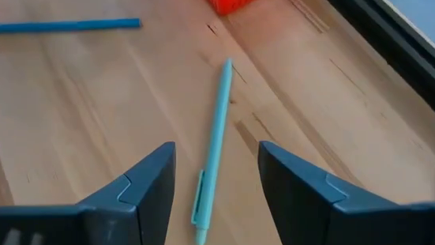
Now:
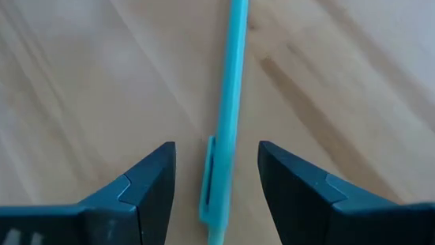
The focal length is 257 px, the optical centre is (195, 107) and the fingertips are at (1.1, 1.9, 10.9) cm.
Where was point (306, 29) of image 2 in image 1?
[265, 106]
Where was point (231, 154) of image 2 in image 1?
[213, 183]
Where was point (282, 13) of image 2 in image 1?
[250, 94]
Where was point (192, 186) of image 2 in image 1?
[185, 207]
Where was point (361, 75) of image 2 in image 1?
[297, 137]
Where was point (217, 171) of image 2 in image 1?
[205, 188]
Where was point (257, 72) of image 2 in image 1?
[233, 130]
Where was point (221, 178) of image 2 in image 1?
[207, 192]
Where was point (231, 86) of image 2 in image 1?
[216, 138]
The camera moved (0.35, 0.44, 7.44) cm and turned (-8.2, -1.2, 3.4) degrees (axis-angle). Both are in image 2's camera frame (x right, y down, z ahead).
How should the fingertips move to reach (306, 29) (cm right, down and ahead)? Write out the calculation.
Same point in image 1: (265, 106)
Lens distortion: small
Without the rotation = (265, 106) rotated by (8.2, 1.2, -3.4) degrees = (270, 64)
Disparity in x = 270 - 306 = -36 px
Pixels from centre = 270 - 195 = 75 px
Depth = (focal length × move right - pixels from centre × move ahead) / disparity = (257 × 0.35 - 75 × 7.44) / (-36) = (89.95 - 558) / (-36) = -468.05 / (-36) = 13.0 cm
Right of the camera = (x - centre x) × depth / focal length = (306 - 195) × 13.0 / 257 = 5.6 cm
Down from the camera = (y - centre y) × depth / focal length = (29 - 107) × 13.0 / 257 = -3.9 cm
From the fingertips = (right, down, depth) - fingertips = (5.6, -3.9, 13.0) - (1.1, 1.9, 10.9) = (4.5, -5.8, 2.1) cm
Is that point where the fingertips would close? no
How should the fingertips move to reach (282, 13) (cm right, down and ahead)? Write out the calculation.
Same point in image 1: (250, 94)
Lens distortion: small
Without the rotation = (250, 94) rotated by (8.2, 1.2, -3.4) degrees = (255, 53)
Disparity in y = 53 - 13 = 40 px
Pixels from centre = 53 - 107 = -54 px
Depth = (focal length × move down - pixels from centre × move ahead) / disparity = (257 × 0.44 - (-54) × 7.44) / 40 = (113.08 - (-401.76)) / 40 = 514.84 / 40 = 12.9 cm
Right of the camera = (x - centre x) × depth / focal length = (282 - 195) × 12.9 / 257 = 4.4 cm
Down from the camera = (y - centre y) × depth / focal length = (13 - 107) × 12.9 / 257 = -4.7 cm
From the fingertips = (right, down, depth) - fingertips = (4.4, -4.7, 12.9) - (1.1, 1.9, 10.9) = (3.3, -6.6, 2.0) cm
Is that point where the fingertips would close? no
